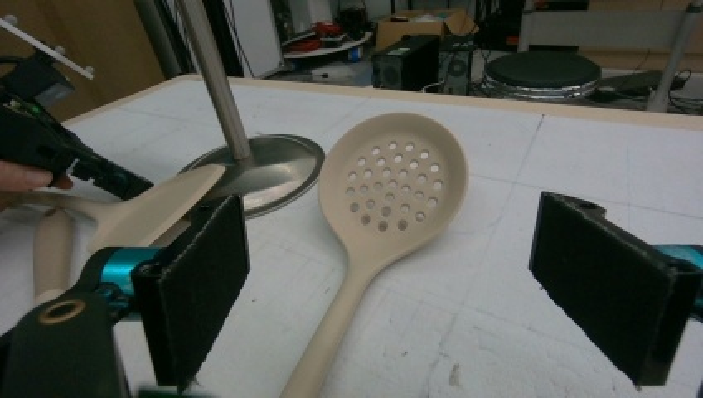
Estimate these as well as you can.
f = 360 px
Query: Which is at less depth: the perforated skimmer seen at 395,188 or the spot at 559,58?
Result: the perforated skimmer seen at 395,188
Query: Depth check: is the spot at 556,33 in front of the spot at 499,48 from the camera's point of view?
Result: yes
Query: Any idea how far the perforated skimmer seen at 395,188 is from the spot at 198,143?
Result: around 0.271 metres
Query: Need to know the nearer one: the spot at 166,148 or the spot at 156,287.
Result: the spot at 156,287
